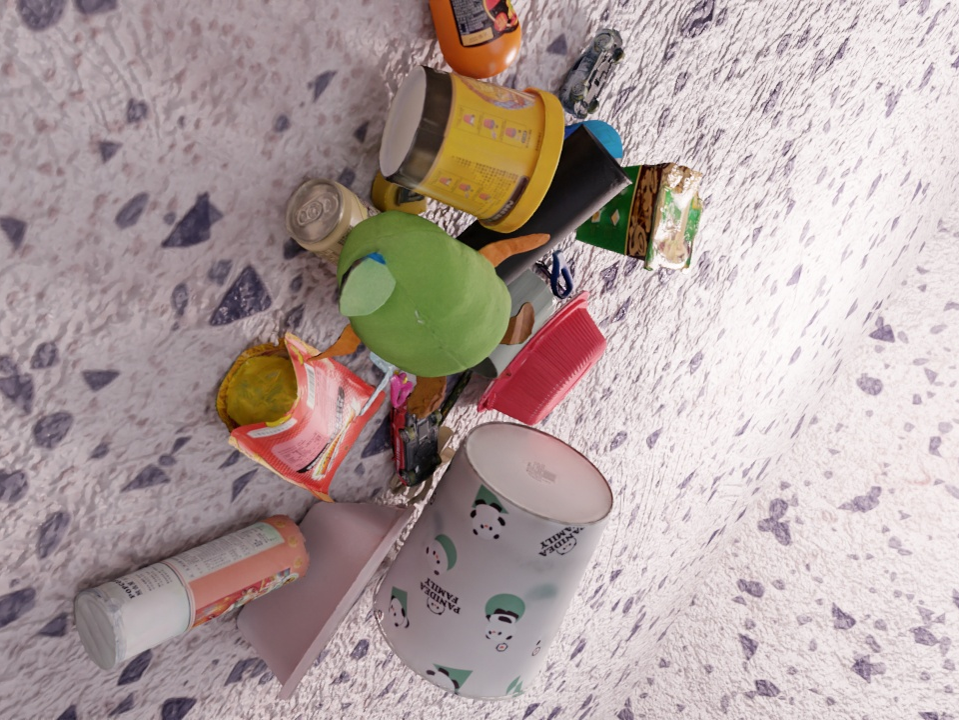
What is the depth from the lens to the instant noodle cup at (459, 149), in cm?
74.0
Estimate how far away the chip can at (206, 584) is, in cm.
84.8
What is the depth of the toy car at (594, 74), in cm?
90.9
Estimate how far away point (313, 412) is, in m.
0.82
